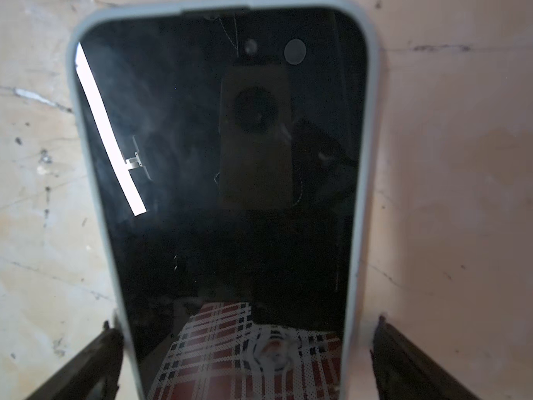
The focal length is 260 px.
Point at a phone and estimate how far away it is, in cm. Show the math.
Pixel: (255, 282)
Endpoints: (98, 217), (365, 215)
Apparent size = √((365 − 98)² + (217 − 215)²) = 267 px
Physical size ≈ 8.5 cm
Distance from the camera = focal length × physical size ÷ apparent size = 260 × 8.5 ÷ 267 = 8.3 cm
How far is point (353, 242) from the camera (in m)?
0.085
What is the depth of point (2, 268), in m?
0.091
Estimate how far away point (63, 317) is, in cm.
9.7
